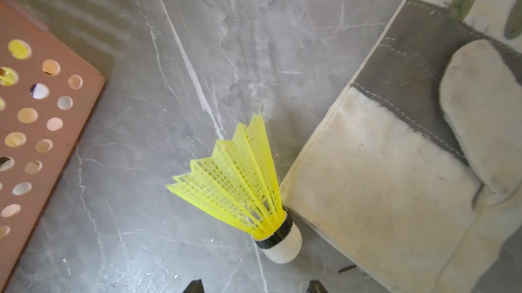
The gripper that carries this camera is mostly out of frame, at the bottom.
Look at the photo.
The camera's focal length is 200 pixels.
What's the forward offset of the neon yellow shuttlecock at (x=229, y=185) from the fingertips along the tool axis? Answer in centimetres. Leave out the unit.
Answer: 2.3
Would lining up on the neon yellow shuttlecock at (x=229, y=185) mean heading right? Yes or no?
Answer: No.
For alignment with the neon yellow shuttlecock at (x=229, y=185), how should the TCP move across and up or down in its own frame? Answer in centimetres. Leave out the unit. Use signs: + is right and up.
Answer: [-1.1, 4.1]
